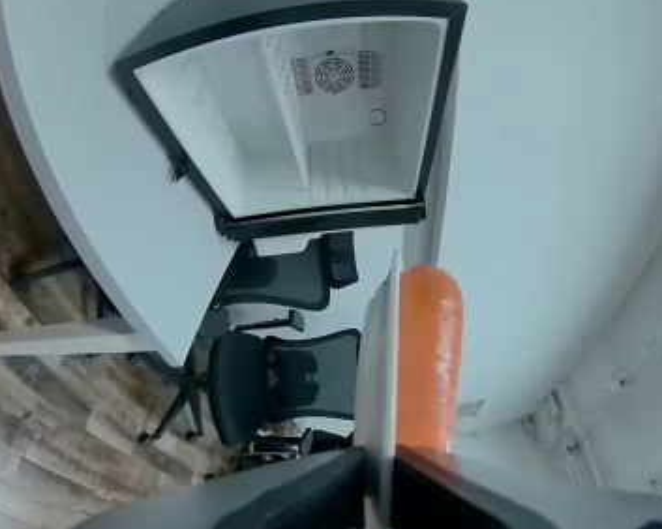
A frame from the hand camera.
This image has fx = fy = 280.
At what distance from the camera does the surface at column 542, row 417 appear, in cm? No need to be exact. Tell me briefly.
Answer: About 247 centimetres.
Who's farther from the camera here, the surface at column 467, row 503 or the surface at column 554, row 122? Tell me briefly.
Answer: That would be the surface at column 554, row 122.
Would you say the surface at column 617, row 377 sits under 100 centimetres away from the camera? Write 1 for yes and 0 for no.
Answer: 0
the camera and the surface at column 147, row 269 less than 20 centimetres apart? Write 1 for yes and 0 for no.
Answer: 0
